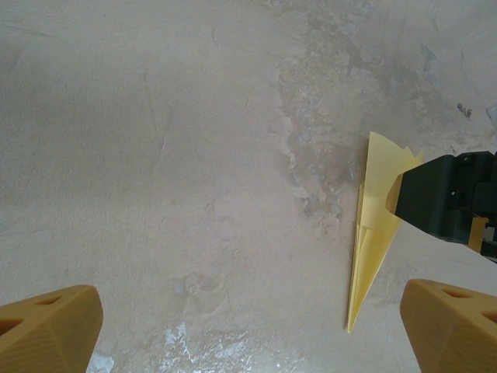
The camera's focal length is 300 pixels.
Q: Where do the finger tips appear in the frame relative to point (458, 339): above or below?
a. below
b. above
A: b
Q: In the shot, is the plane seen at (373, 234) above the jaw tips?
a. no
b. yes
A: b
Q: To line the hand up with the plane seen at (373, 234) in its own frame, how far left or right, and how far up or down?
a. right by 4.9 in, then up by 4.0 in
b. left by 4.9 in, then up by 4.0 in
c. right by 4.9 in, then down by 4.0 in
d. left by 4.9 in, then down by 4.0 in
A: c
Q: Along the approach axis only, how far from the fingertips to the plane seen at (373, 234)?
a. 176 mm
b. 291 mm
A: a
